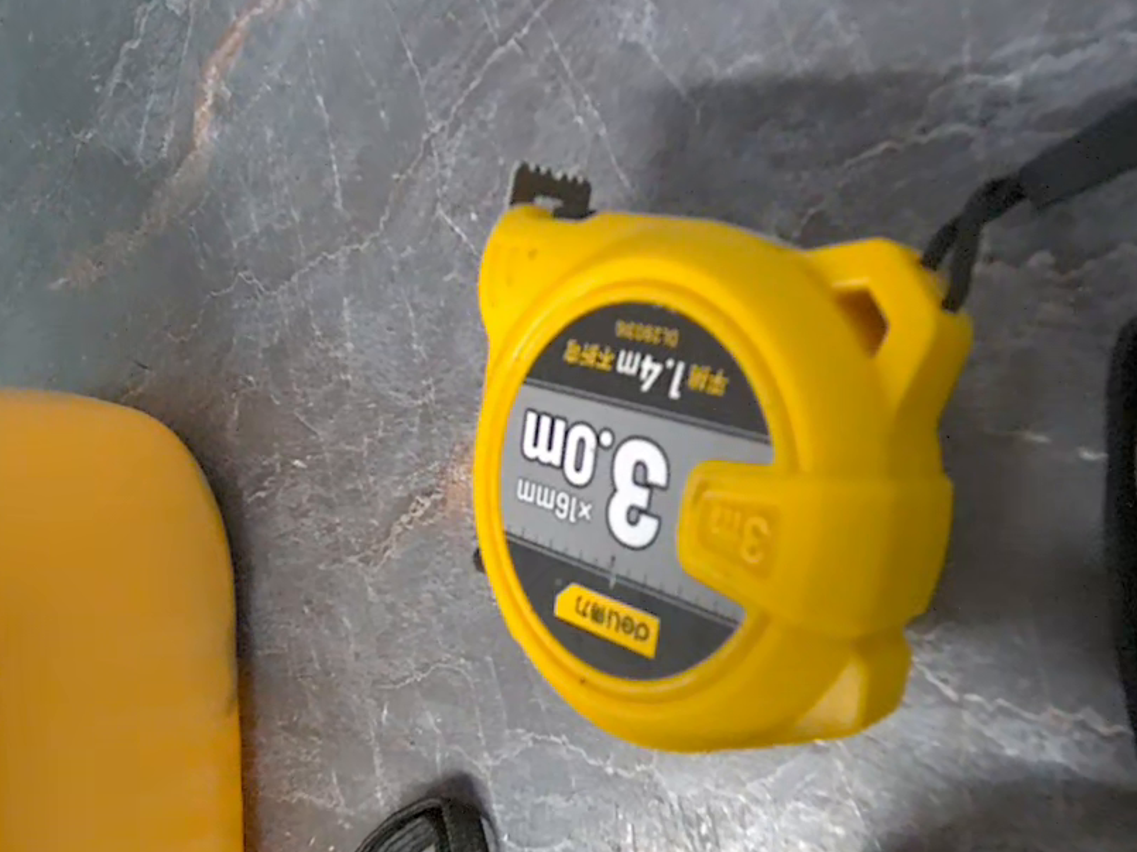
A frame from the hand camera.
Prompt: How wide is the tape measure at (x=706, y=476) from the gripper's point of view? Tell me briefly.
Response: Maybe 5.9 centimetres.

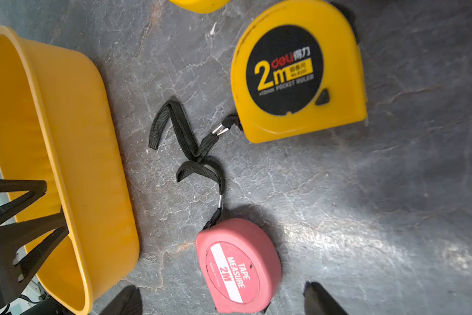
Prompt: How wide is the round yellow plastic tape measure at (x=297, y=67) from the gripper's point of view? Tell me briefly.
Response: Maybe 5.6 centimetres.

